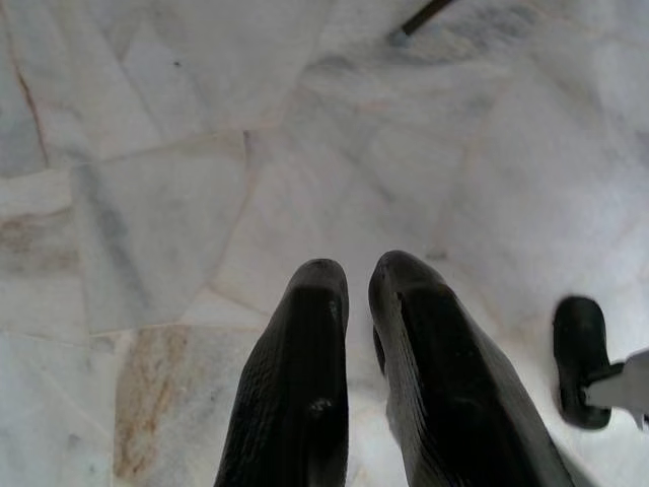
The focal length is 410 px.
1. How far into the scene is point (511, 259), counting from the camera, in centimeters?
65.4 cm
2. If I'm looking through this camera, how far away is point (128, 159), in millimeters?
790 mm
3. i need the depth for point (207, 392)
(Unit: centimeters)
71.4 cm
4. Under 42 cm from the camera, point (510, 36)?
no
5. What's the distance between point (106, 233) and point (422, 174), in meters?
0.582 m
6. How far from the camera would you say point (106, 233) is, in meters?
0.768 m
